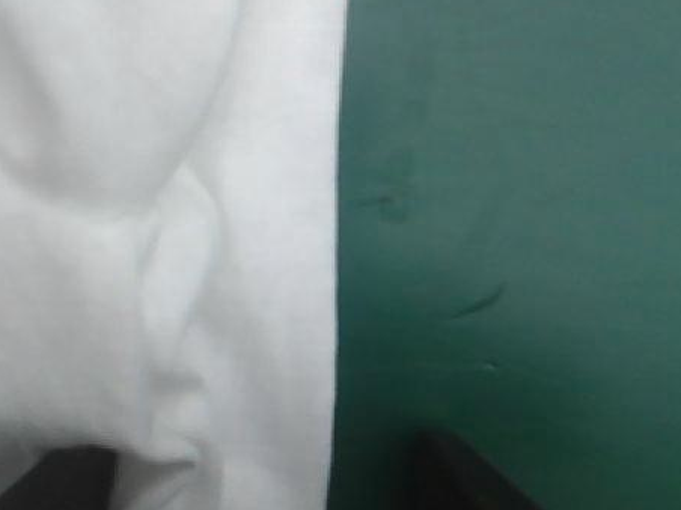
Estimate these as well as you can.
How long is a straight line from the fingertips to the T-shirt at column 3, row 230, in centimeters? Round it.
Approx. 6 cm
